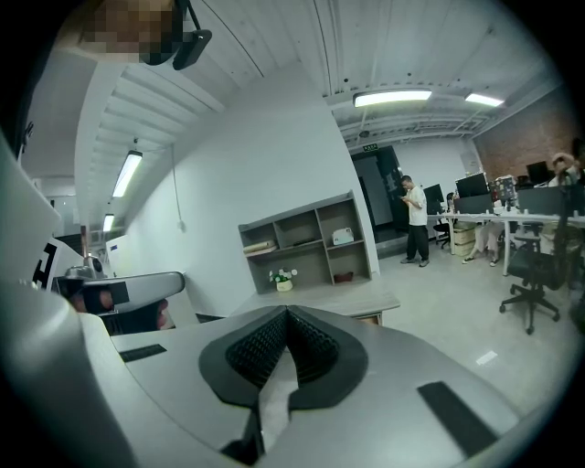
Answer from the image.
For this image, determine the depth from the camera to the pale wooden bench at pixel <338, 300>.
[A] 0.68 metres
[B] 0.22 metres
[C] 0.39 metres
[A] 0.68 metres
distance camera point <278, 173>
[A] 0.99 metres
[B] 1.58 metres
[A] 0.99 metres
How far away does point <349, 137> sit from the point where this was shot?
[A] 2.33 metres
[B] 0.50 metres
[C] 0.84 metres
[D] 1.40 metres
[A] 2.33 metres
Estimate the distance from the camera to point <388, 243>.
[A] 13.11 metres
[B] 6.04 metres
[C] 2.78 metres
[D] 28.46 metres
[C] 2.78 metres
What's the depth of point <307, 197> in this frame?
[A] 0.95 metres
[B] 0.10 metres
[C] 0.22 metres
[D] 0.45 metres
[A] 0.95 metres
